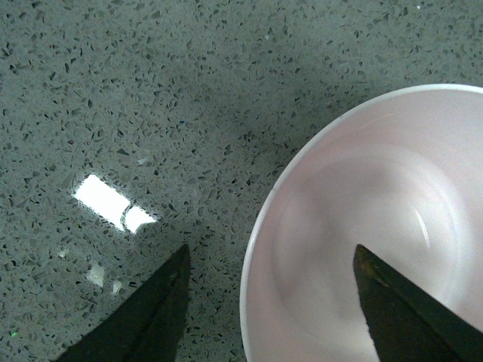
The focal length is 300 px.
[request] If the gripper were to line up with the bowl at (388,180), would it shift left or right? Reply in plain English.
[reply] Hmm, right.
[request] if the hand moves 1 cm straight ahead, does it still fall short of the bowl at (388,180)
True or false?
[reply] true
